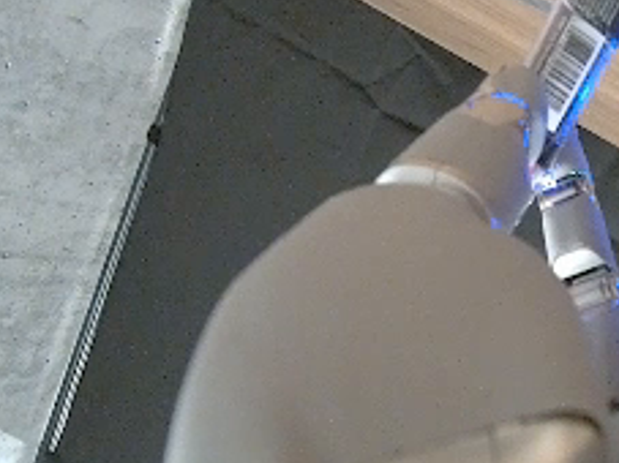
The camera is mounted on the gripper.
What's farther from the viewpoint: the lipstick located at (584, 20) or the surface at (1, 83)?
The surface at (1, 83)
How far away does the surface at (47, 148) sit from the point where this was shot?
98.5 centimetres
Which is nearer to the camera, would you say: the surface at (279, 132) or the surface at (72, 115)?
The surface at (279, 132)
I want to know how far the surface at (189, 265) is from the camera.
98.0 centimetres
